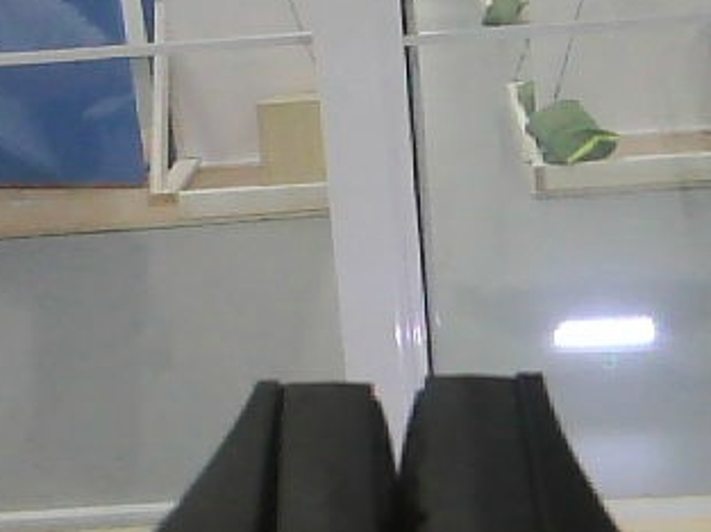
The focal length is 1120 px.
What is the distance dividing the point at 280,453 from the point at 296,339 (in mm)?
1097

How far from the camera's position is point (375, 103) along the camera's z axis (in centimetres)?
102.2

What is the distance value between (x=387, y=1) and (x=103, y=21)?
290 millimetres

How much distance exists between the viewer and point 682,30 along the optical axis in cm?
104.0

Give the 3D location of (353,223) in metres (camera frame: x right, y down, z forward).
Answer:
(-0.001, -0.040, 1.062)

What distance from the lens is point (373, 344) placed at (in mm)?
1118

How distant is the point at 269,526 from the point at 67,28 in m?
1.08

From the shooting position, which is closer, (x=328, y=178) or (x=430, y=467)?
(x=430, y=467)

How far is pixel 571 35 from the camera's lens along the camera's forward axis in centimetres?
104.9

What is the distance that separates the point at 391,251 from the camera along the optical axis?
1.08 metres

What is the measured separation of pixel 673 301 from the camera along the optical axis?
1.18 meters

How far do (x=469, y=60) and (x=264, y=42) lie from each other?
19.8 centimetres

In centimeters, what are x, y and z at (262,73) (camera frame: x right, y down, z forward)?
(-9.0, -18.6, 108.0)

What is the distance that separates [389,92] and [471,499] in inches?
37.63

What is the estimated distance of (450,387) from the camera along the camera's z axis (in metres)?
0.12

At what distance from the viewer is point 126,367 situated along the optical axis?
1289mm

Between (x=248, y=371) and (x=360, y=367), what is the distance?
13.9cm

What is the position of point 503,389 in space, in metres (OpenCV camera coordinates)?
(0.016, 0.013, 0.123)

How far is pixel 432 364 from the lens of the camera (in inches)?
45.45

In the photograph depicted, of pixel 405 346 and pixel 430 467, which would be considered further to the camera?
pixel 405 346

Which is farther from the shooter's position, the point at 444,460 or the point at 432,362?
the point at 432,362
